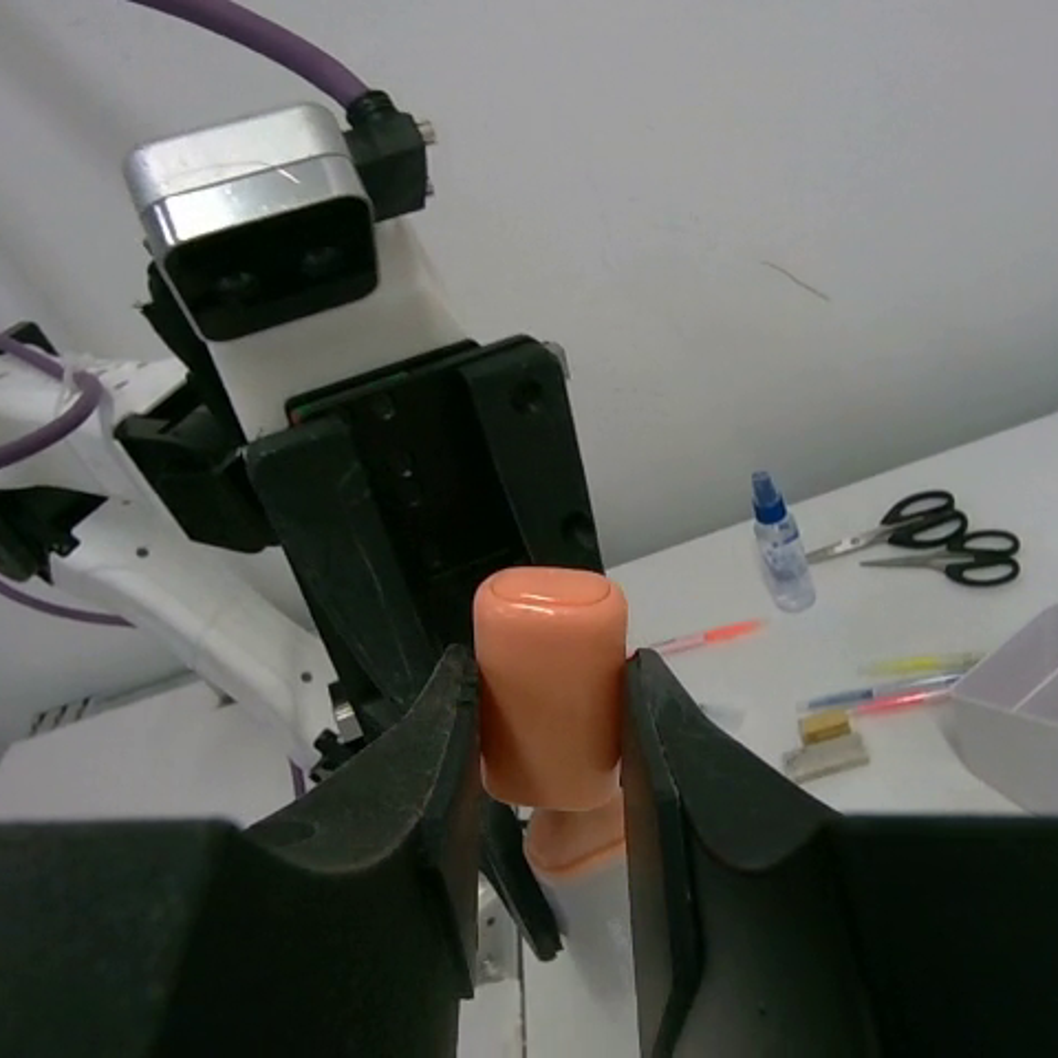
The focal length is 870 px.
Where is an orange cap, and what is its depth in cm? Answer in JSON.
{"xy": [549, 627], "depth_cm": 12.6}
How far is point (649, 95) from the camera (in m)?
0.670
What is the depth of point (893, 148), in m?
0.701
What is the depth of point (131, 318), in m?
0.742
